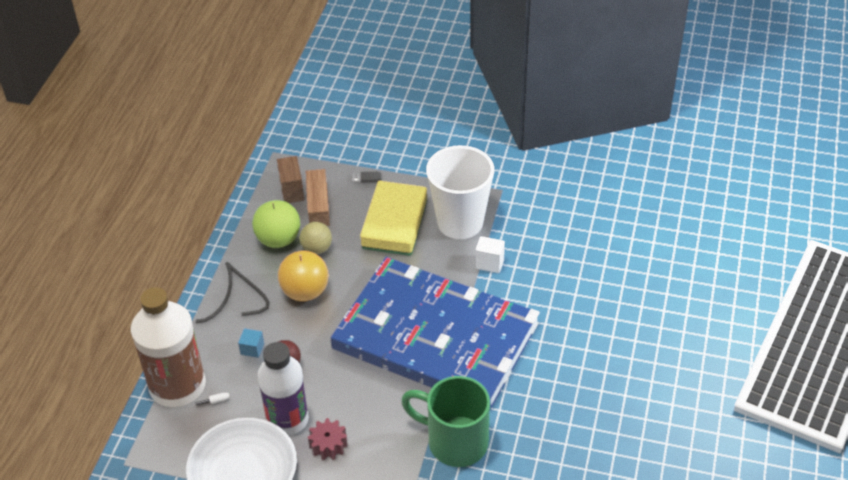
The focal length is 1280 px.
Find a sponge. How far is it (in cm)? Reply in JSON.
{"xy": [394, 218], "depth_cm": 172.5}
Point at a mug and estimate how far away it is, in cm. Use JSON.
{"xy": [454, 409], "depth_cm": 152.4}
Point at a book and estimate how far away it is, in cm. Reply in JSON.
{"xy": [434, 328], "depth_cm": 160.4}
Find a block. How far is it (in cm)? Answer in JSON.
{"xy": [251, 343], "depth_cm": 159.1}
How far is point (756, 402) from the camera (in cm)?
152.7
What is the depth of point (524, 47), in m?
1.71
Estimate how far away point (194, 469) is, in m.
1.48
